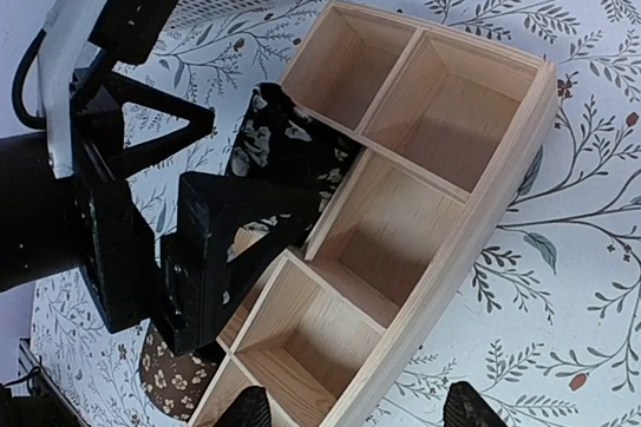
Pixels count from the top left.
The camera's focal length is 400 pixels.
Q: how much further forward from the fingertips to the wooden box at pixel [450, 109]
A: About 7.4 in
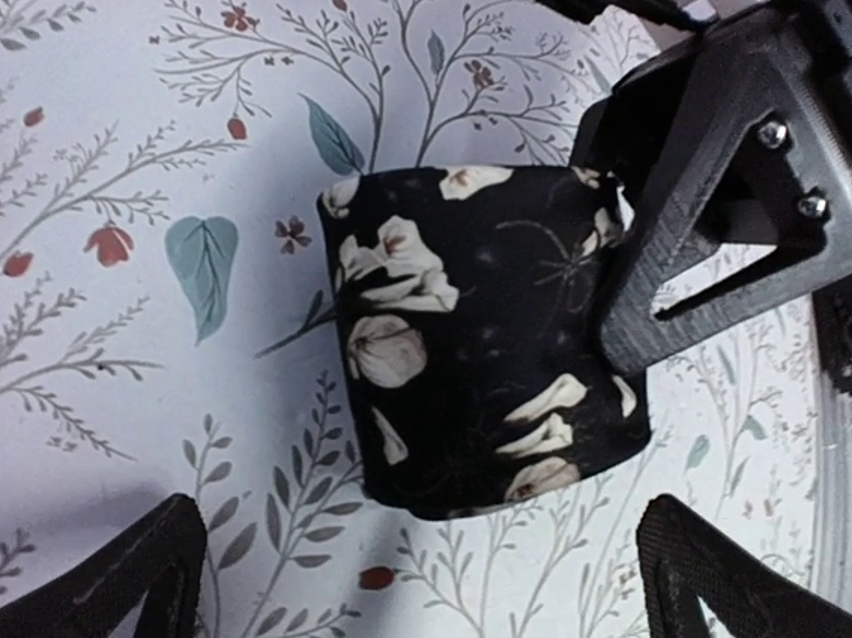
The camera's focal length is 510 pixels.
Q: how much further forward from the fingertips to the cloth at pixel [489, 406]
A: About 0.4 in
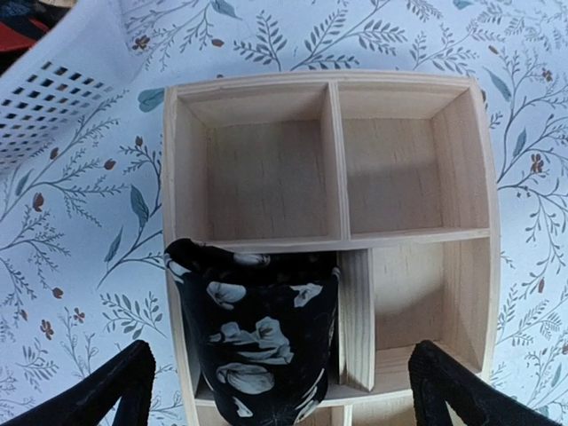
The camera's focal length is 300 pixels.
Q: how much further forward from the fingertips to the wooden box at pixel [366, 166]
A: About 4.4 in
